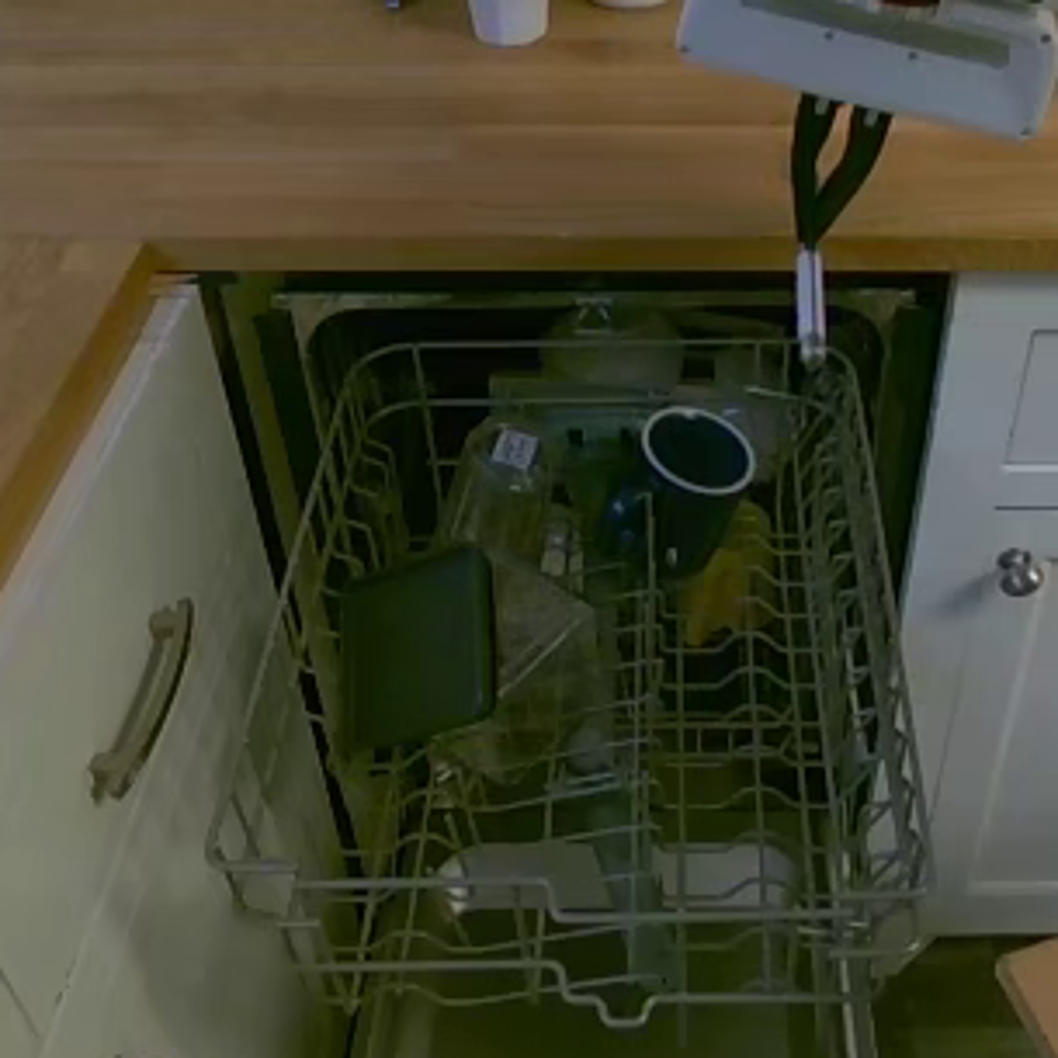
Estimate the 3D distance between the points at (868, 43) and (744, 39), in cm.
6.5
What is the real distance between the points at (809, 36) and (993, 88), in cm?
10.0
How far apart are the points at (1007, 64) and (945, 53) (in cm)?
3.3
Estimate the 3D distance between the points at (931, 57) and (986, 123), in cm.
4.8
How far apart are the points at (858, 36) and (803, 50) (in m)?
0.029
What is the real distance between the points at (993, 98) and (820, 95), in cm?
9.1
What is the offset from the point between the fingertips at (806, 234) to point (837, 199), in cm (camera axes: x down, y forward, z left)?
-1.6, -2.9, -1.4
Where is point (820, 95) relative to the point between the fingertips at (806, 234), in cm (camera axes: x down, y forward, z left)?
-6.8, -6.5, 0.0
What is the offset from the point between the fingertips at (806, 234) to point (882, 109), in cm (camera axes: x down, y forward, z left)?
-5.9, -7.1, -3.3
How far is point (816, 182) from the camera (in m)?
0.771
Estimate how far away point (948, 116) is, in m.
0.728
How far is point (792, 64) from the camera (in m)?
0.723
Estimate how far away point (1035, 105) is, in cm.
71.5
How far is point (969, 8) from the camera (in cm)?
68.2
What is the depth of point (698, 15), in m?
0.715
